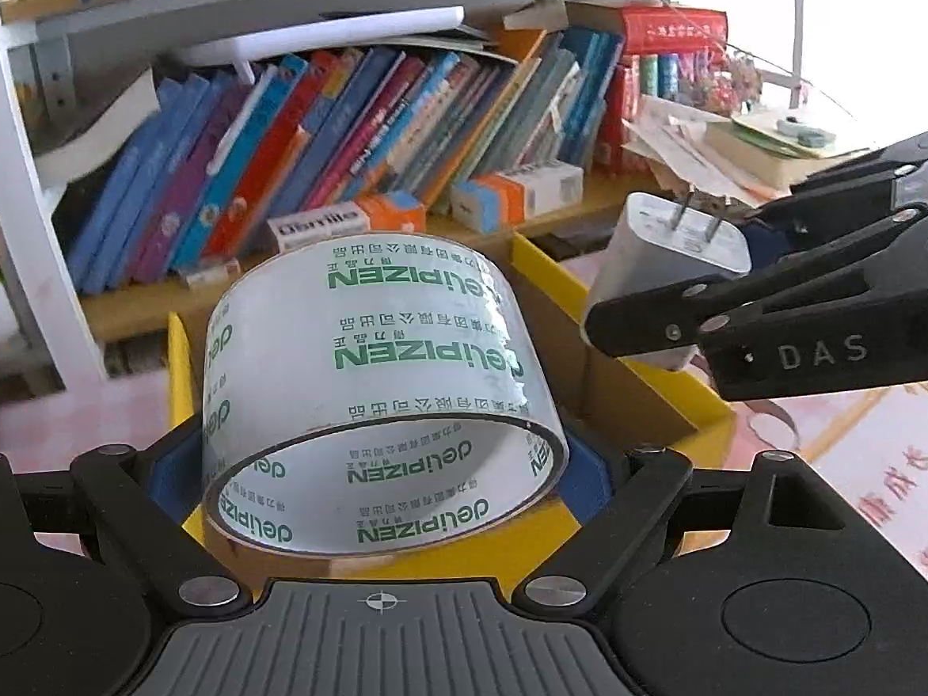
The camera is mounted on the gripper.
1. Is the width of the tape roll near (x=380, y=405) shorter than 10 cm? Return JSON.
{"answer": true}
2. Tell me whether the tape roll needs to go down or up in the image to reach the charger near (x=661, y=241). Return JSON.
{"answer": "up"}
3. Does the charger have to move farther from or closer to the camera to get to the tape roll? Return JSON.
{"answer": "closer"}
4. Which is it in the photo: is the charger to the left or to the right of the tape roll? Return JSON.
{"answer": "right"}
